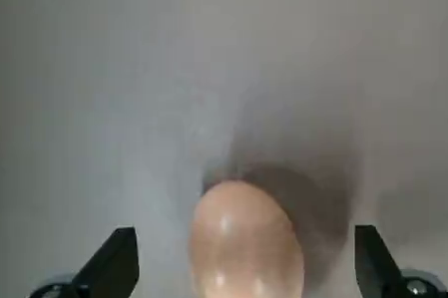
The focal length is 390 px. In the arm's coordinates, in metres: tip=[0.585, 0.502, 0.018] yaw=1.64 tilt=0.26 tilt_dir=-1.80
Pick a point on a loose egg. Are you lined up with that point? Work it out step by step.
Loose egg: at (247, 255)
Spot straight below the gripper: (249, 230)
Error right in the image ≈ 0.006 m
Error up in the image ≈ -0.001 m
Image right, in the arm's axes = (cos(yaw), sin(yaw)) = (cos(1.64), sin(1.64)) = (-0.069, 0.998)
Image up, in the arm's axes = (-sin(yaw), cos(yaw)) = (-0.998, -0.069)
Move = error right * image right + error up * image up = 0.006 * (-0.069, 0.998) + (-0.001) * (-0.998, -0.069) = (0.001, 0.006) m
New position = tip + move = (0.585, 0.502) + (0.001, 0.006) = (0.586, 0.508) m
Distance to move = sqrt(0.001^2 + 0.006^2) = 0.006 m
Lined up (within 0.02 m)? 0.006 < 0.02, so yes
